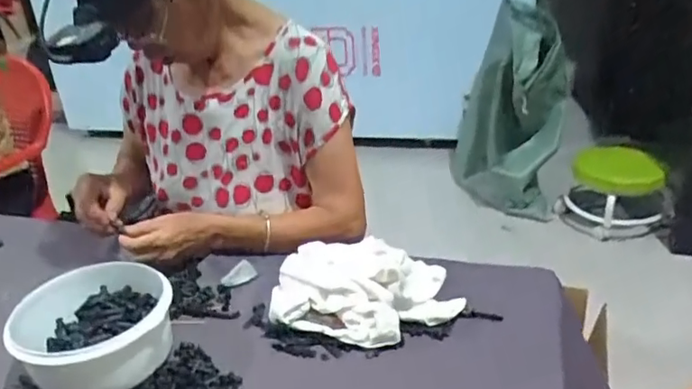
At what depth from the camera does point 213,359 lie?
594mm

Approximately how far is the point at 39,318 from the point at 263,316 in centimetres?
25.5

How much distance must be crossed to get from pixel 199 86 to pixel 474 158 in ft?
5.657

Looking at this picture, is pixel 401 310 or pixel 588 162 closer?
pixel 401 310

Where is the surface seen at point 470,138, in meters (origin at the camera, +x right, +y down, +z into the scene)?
(0.500, -0.226, 2.322)

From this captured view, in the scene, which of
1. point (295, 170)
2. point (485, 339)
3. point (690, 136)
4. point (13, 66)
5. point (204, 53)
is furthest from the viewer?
point (690, 136)

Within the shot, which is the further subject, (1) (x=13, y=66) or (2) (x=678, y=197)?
(2) (x=678, y=197)

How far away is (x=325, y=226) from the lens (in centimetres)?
77.1

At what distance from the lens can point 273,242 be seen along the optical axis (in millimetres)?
778

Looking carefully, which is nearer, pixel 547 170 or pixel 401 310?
pixel 401 310

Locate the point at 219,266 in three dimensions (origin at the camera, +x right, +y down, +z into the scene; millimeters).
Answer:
(-173, 98, 755)

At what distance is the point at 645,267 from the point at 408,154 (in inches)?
40.10

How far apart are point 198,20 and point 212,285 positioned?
0.331m

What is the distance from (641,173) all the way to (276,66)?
1372mm

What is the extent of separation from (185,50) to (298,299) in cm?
34.1

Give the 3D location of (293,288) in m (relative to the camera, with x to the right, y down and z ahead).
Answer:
(-0.060, 0.106, 0.632)

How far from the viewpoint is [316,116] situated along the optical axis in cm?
74.7

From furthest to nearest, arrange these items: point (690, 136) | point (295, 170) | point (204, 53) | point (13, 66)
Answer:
point (690, 136)
point (13, 66)
point (295, 170)
point (204, 53)

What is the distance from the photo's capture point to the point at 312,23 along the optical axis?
194.1 centimetres

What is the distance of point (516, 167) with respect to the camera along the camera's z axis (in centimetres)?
190.6

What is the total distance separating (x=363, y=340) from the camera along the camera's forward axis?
23.69 inches

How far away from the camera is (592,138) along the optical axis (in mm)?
2012

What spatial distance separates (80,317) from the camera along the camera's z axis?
0.612m
